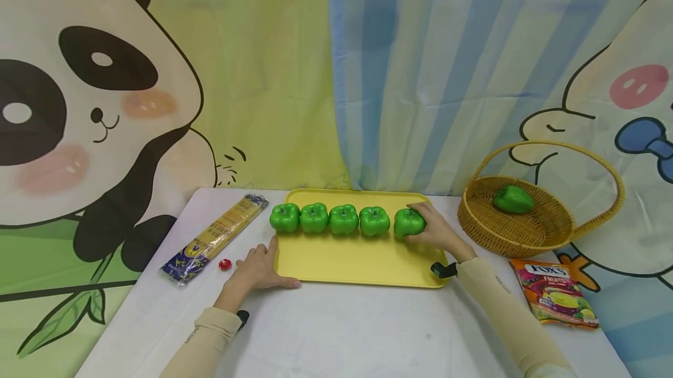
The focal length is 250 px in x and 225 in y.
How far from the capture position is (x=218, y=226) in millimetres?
636

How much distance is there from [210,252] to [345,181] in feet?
1.33

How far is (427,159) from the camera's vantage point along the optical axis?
0.65 m

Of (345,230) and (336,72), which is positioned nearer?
(336,72)

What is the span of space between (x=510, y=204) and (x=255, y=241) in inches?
27.11

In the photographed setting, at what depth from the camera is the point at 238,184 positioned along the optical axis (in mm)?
771

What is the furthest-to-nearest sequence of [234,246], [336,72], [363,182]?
[363,182] → [234,246] → [336,72]

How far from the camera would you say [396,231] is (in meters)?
0.60

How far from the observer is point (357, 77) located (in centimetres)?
49.1

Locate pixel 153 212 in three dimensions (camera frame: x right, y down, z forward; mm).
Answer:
(-447, 60, 594)

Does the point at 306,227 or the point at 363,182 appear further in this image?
the point at 363,182

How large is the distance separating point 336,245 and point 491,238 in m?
0.37

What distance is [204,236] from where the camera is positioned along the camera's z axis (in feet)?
2.02

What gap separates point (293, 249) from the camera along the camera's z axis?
0.61m

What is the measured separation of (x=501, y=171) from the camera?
69.3 cm

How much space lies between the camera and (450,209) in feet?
2.42

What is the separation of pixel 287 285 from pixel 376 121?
459 millimetres

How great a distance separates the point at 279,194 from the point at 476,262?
539 mm

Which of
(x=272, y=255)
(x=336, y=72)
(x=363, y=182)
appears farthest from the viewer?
(x=363, y=182)

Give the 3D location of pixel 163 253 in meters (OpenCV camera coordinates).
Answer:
(-0.432, 0.175, 0.608)

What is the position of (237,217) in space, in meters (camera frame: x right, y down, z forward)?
(-0.276, 0.083, 0.666)

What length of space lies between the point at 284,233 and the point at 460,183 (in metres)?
0.52
